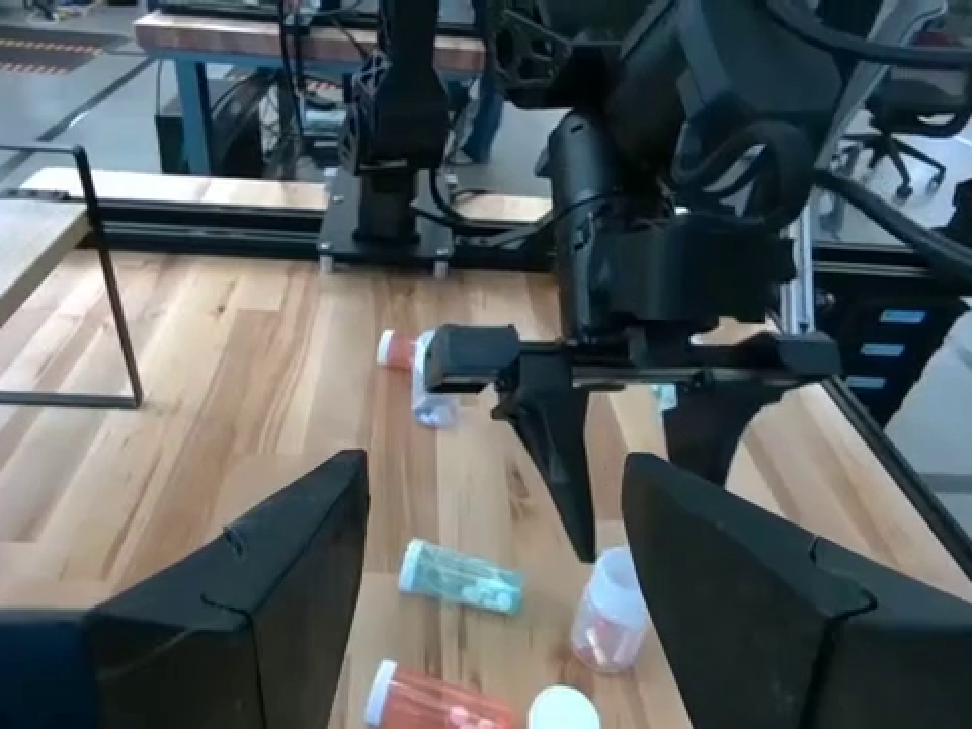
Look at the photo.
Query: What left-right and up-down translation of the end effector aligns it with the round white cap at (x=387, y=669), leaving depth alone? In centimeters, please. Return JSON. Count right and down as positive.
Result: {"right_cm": -3.8, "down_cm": 17.6}
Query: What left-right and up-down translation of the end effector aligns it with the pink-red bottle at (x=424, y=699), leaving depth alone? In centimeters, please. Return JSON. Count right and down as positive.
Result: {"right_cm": -2.2, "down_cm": 19.3}
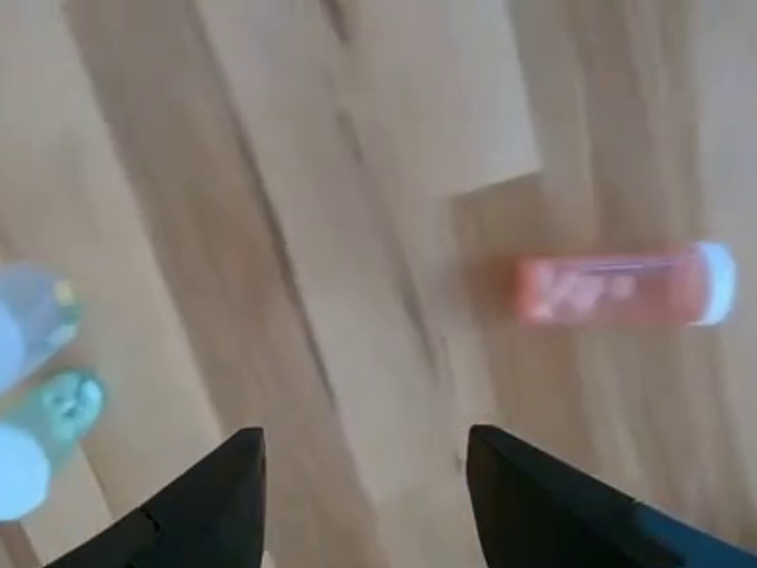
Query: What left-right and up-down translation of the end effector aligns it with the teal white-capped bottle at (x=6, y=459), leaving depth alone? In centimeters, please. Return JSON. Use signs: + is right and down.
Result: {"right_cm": -9.5, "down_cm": 3.2}
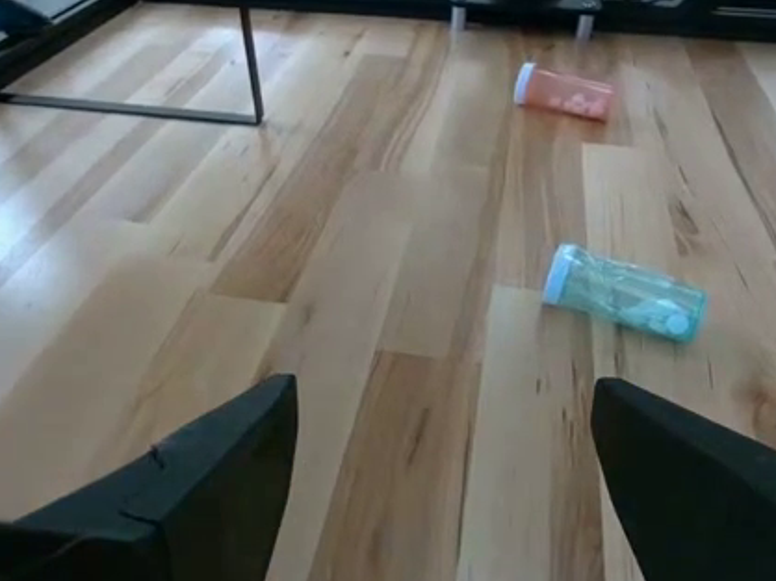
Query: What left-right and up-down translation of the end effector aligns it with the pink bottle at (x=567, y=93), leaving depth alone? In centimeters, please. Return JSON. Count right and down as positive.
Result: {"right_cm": 9.5, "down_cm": -5.0}
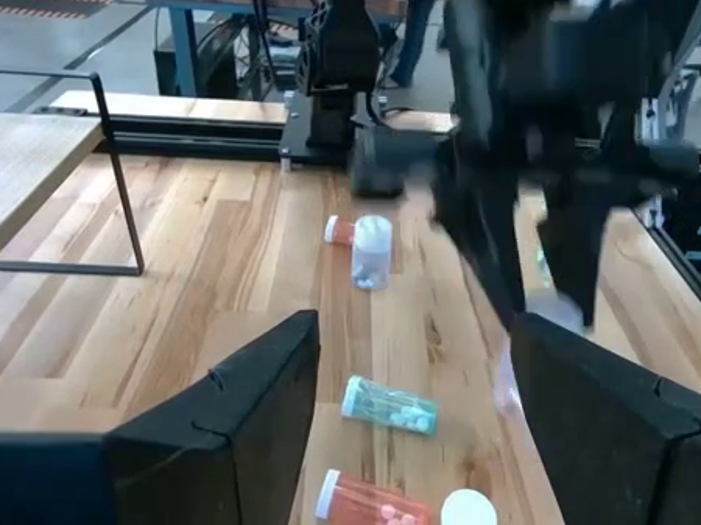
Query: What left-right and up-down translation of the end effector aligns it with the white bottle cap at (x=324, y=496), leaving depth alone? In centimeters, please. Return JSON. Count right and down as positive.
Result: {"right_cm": -4.3, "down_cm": 18.3}
